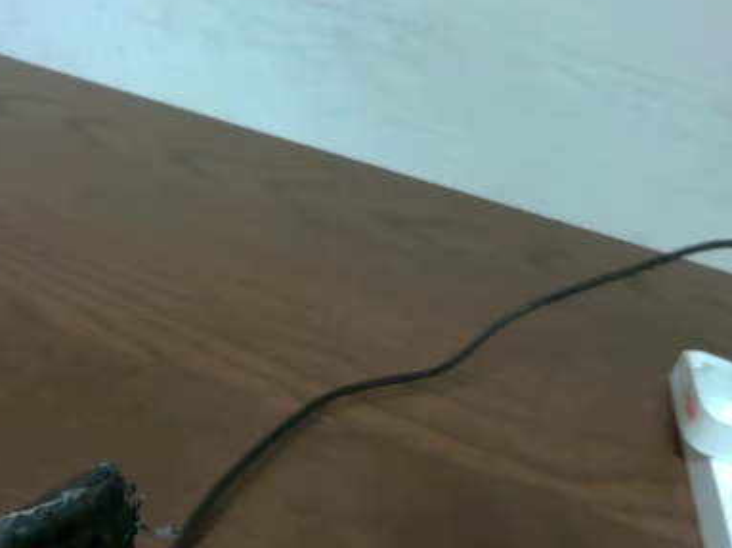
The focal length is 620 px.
Question: whether the surface at (x=192, y=151) is farther from the viewer than the surface at (x=257, y=510)
A) No
B) Yes
Answer: B

Question: Estimate depth: the surface at (x=241, y=58).
A) 33.6 cm
B) 62.9 cm
Answer: B

Question: For the log: distance between the surface at (x=241, y=58) and the surface at (x=192, y=151)?
A) 5.3 cm
B) 2.4 cm
C) 11.5 cm
Answer: C

Question: Is the surface at (x=589, y=176) in excess of 30 cm from the lens?
A) Yes
B) No
Answer: A

Question: Estimate, in the real 3D scene, the distance from the surface at (x=560, y=283) to the surface at (x=85, y=77).
A) 54.8 cm
B) 120.4 cm
C) 11.3 cm
D) 24.9 cm
Answer: A

